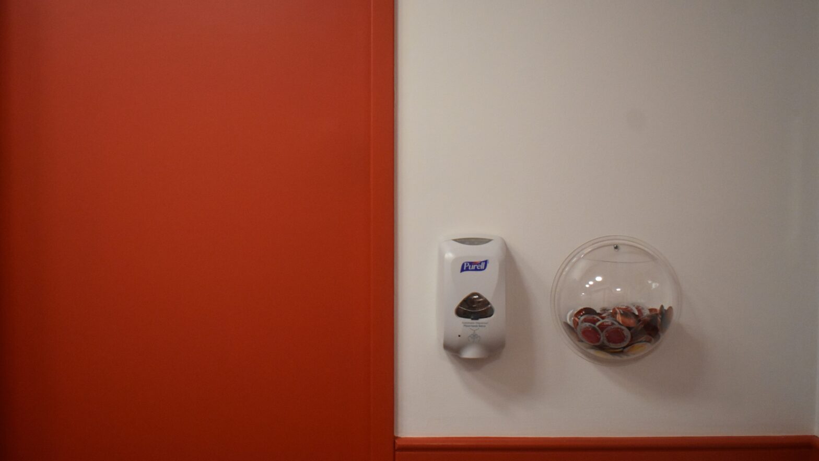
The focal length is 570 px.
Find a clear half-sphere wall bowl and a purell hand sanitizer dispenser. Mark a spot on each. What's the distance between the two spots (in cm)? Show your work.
Clear half-sphere wall bowl: pixel (615, 299), depth ≈ 122.9 cm
Purell hand sanitizer dispenser: pixel (472, 295), depth ≈ 122.6 cm
Gap in the image plane ≈ 30.8 cm
Depth gap = 122.9 - 122.6 = 0.3 cm
Total distance = √(gap in the image plane² + depth gap²) = √(30.8² + 0.3²) = 30.8 cm
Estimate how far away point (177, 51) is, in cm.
131.9
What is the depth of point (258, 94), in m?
1.32
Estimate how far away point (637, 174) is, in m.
1.29
